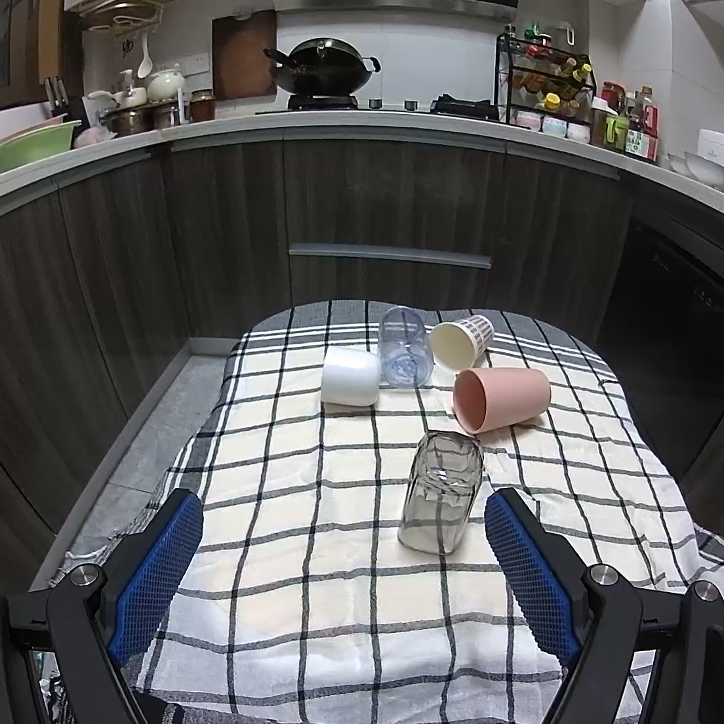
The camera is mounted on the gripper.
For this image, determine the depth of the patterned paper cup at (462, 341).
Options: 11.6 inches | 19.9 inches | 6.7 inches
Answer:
19.9 inches
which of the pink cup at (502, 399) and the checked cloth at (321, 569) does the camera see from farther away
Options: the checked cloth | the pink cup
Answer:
the pink cup
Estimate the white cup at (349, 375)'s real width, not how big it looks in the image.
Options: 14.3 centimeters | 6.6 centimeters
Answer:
6.6 centimeters
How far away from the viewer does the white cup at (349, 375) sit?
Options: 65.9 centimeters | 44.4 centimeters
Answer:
44.4 centimeters
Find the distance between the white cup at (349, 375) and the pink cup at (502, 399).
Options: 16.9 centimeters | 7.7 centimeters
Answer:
16.9 centimeters
